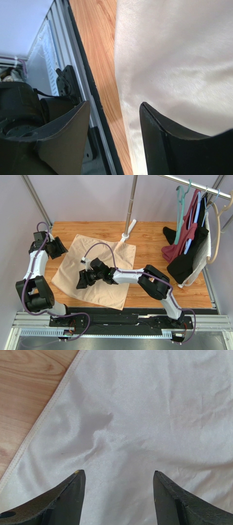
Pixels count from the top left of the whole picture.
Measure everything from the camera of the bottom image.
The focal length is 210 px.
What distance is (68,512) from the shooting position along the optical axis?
0.326 ft

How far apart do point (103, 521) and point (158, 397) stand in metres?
0.200

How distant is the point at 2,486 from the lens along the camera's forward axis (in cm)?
25.2

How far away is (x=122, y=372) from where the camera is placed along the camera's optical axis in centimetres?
28.2

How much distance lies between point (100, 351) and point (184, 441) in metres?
0.184

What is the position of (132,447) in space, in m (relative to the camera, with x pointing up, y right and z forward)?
(-0.014, 0.024, 0.304)

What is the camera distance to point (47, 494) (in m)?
0.098

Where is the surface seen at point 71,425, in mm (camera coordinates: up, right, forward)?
(15, -57, 270)

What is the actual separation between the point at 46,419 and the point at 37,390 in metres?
0.035

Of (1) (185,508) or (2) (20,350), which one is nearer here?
(1) (185,508)

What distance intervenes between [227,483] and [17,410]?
37.5 cm

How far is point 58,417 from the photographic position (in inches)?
10.33

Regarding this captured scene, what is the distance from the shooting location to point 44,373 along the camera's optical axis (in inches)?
9.85

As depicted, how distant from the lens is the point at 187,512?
0.077m

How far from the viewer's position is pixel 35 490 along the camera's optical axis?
26.6 centimetres

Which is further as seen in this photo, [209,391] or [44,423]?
[209,391]

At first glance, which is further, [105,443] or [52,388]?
[105,443]

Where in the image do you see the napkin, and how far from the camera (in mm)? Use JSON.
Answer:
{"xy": [162, 404], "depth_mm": 311}
